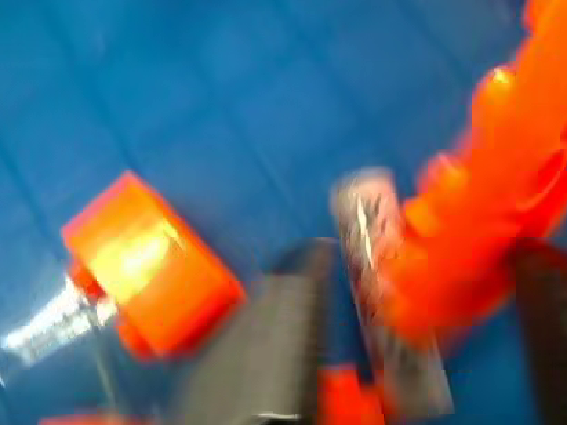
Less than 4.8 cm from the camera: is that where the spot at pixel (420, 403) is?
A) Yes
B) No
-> B) No
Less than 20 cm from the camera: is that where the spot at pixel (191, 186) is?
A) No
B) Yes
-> B) Yes
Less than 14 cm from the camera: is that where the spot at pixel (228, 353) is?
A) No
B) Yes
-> B) Yes
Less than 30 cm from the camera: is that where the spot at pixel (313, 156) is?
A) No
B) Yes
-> B) Yes
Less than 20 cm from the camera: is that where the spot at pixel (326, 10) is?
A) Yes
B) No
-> A) Yes
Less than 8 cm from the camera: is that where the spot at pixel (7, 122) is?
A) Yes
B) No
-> B) No
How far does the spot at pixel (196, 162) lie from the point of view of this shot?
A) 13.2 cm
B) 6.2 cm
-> A) 13.2 cm
